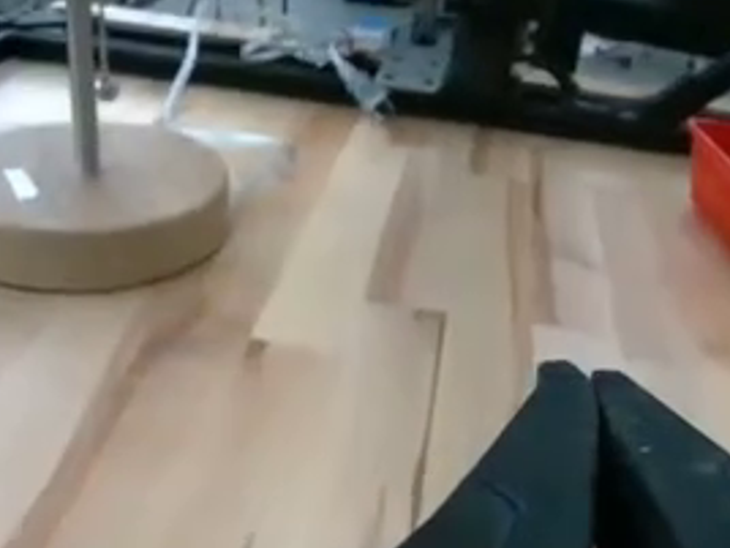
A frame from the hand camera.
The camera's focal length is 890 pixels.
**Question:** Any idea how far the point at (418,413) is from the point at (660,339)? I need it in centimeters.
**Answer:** 14.6

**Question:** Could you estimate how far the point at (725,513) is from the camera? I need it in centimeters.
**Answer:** 6.6

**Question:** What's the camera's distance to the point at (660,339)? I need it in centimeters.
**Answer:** 43.9

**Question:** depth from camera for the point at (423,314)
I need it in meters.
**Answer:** 0.443

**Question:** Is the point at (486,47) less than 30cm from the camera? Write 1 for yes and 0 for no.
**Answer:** 0

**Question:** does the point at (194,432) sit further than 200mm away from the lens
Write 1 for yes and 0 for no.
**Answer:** 1

